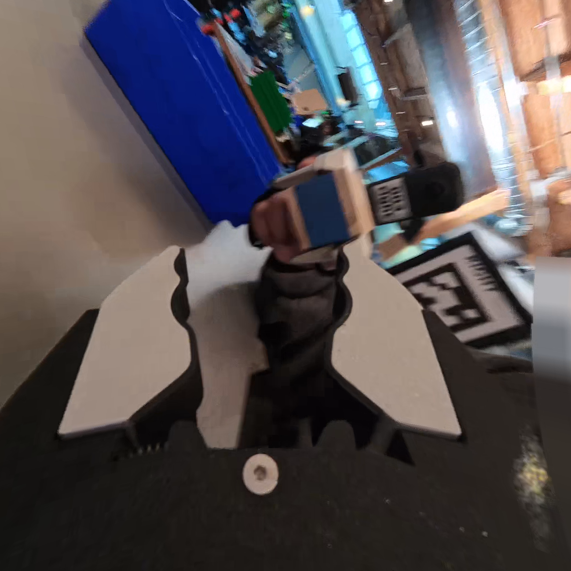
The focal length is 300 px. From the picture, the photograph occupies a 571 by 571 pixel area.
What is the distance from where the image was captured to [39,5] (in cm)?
25.5

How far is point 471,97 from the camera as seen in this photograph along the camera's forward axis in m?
3.60

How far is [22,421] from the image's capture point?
0.191 ft

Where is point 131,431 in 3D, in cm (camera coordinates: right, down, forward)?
(-3.2, 3.0, 6.0)

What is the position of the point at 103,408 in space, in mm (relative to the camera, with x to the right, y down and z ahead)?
(-39, 26, 62)

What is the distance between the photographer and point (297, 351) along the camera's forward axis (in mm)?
424

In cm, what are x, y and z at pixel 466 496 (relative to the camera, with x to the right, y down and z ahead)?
(3.0, 3.5, 5.5)

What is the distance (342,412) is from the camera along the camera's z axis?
0.07 m

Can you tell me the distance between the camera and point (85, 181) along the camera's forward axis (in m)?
0.23

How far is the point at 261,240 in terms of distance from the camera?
0.29 meters

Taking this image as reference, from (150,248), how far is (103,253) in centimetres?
5.6

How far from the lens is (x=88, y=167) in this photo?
0.24 meters

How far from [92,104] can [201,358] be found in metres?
0.28

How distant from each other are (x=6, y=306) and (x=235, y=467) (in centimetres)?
17.3

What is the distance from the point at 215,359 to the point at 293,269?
142 mm

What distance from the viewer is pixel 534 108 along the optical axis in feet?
11.51

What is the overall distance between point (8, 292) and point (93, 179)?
132 millimetres

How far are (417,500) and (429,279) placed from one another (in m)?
0.77
